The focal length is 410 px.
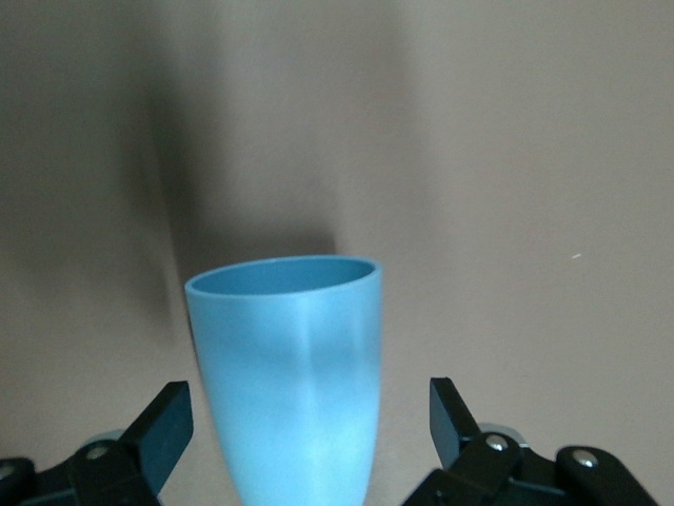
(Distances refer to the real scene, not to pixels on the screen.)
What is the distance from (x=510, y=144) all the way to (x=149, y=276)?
21.7 centimetres

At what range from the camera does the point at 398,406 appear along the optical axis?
0.225 meters

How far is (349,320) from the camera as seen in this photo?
0.151 meters

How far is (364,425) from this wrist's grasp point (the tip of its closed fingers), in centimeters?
2.3

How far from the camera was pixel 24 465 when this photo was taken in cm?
10.0

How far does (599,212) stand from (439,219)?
114 millimetres

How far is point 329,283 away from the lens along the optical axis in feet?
0.652

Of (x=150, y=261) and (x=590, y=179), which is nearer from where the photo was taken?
(x=150, y=261)

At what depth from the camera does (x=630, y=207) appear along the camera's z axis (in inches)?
10.53

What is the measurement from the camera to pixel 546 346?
25.0 cm

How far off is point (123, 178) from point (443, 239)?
0.565ft

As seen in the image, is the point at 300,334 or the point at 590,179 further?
the point at 590,179

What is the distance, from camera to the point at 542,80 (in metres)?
0.253

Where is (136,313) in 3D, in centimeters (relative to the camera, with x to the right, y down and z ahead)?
(-9.8, 2.8, 19.5)

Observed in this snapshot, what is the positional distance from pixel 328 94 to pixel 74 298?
16.4cm

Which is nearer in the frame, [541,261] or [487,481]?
[487,481]

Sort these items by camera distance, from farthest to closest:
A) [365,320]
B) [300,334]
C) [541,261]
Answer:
1. [541,261]
2. [365,320]
3. [300,334]

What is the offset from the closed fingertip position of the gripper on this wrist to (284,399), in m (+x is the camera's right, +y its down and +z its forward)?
(-0.008, -0.009, -0.021)

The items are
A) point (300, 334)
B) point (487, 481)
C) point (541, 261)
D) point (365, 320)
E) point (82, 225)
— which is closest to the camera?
point (487, 481)

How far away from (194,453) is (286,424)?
0.086 m

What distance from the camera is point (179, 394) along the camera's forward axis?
0.137 meters

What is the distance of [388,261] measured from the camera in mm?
227

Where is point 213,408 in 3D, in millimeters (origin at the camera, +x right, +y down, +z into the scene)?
(-49, 60, 159)

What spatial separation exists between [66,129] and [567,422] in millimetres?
322

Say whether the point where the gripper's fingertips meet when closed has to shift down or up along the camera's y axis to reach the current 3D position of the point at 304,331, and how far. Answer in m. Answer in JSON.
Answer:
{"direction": "up", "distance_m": 0.033}

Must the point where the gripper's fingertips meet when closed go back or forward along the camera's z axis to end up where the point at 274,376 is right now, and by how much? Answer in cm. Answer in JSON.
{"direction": "back", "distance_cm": 2.2}

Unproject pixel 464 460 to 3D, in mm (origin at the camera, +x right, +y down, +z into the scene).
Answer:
(30, 49, 97)
